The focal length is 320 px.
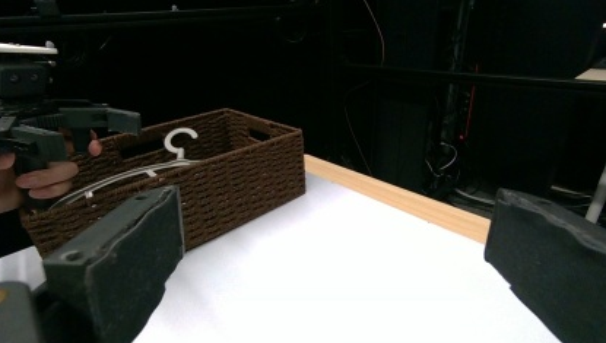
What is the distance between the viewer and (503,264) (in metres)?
0.088

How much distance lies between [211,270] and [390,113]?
1311 millimetres

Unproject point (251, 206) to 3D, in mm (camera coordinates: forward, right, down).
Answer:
(508, -82, 56)

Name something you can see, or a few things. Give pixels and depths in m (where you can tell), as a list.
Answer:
- basket (234, 172): 0.469 m
- hanger (178, 143)

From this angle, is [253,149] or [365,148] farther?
[365,148]

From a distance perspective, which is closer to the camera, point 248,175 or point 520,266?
point 520,266

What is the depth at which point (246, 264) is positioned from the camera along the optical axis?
426mm

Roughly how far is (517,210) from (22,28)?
1015mm

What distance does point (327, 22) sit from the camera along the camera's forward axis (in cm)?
130.6

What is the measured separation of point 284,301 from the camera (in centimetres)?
36.6

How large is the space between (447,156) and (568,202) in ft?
2.236

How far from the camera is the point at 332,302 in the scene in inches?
14.12

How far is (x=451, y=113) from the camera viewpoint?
1747mm

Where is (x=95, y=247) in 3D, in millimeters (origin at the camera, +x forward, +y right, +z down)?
(60, -40, 15)

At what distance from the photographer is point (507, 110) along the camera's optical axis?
1.466m

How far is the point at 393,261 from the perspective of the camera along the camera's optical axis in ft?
1.349

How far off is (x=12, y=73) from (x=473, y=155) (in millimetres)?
1860

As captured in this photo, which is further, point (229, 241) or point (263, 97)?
point (263, 97)
